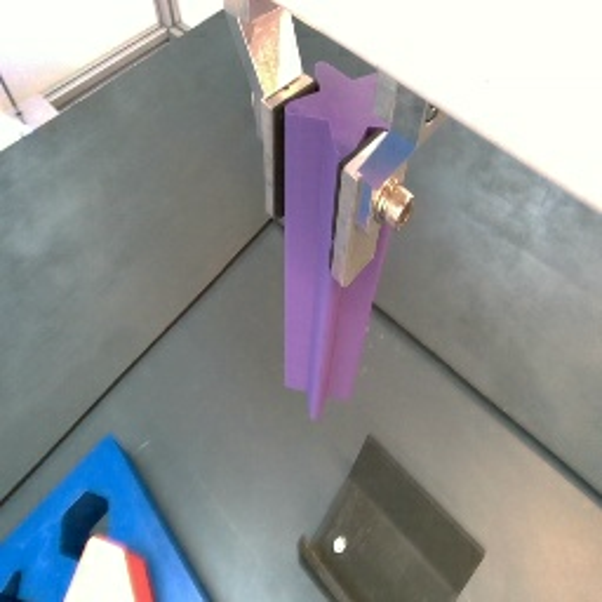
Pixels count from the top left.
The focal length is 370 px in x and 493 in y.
Operator: Would the point at [426, 191] be more than 700 mm from the camera in this shot?
[1] Yes
[2] No
Robot: 2
Operator: Would the point at [106, 161] be more than 200 mm from the camera in this shot?
[1] Yes
[2] No
Robot: 1
Operator: Would the point at [226, 297] be more than 930 mm from the camera in this shot?
[1] Yes
[2] No
Robot: 2
Operator: Would the point at [379, 358] be more than 1000 mm from the camera in this shot?
[1] No
[2] Yes
Robot: 1
Operator: Would the point at [504, 443] be more than 700 mm from the camera in this shot?
[1] No
[2] Yes
Robot: 1
